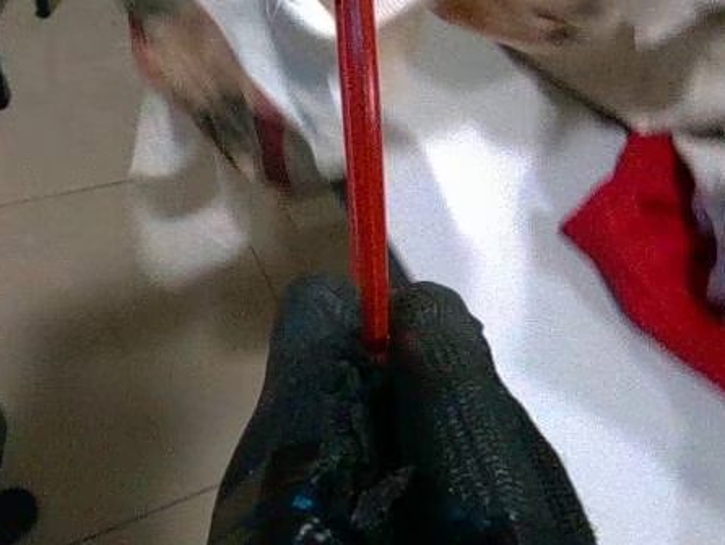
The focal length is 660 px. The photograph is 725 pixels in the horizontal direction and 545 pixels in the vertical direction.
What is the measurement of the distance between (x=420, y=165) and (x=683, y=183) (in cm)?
13.8

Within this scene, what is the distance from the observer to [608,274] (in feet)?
0.98

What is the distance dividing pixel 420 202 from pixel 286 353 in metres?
0.22

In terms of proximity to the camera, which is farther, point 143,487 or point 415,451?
point 143,487

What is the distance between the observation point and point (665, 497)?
24.9 cm

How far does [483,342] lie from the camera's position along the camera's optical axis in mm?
78

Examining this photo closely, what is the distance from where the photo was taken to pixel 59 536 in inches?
31.69

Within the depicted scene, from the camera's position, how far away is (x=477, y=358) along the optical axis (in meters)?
0.07

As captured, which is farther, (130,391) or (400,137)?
(130,391)

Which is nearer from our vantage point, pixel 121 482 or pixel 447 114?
pixel 447 114

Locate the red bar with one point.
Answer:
[361,140]

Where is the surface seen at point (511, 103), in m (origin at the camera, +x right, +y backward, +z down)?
(0.078, -0.351, -0.089)

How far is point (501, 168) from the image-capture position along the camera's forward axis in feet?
1.06

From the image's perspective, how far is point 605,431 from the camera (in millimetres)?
256

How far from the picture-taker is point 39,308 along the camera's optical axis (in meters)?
0.93

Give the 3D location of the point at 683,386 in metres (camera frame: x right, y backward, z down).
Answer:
(0.135, -0.281, 0.048)

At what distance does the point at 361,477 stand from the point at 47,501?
89.9 centimetres

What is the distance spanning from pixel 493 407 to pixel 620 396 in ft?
0.73
